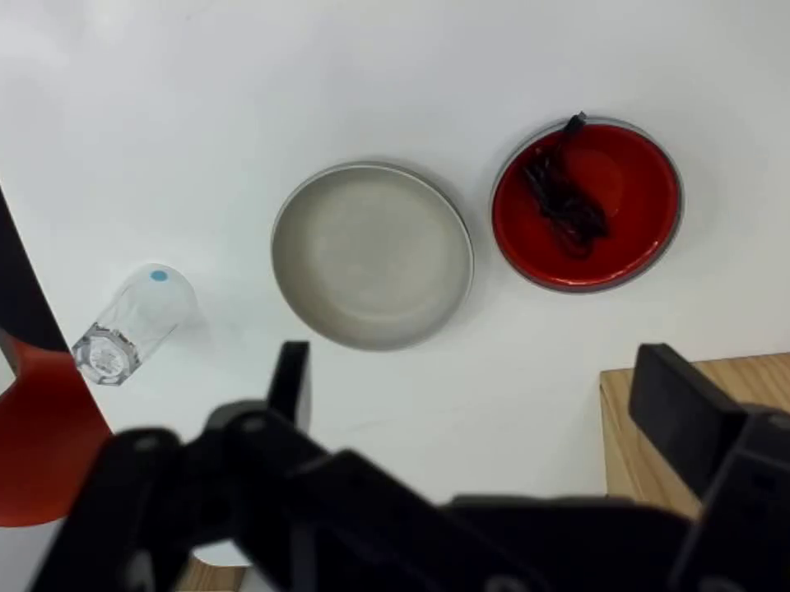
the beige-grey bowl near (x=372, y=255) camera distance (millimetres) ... 691
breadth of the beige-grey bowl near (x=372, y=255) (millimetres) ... 223
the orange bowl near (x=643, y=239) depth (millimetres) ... 584
